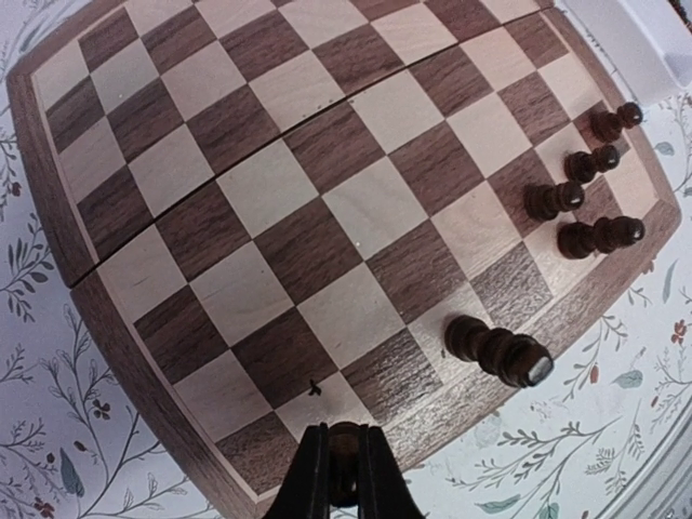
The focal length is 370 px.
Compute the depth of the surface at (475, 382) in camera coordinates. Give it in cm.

approximately 13.9 cm

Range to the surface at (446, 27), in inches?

approximately 5.7 in

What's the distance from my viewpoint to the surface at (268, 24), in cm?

approximately 14.1 cm

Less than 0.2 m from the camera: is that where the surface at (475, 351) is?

yes

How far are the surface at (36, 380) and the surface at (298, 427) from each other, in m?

approximately 0.157 m

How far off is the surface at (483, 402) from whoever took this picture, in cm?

approximately 13.9 cm

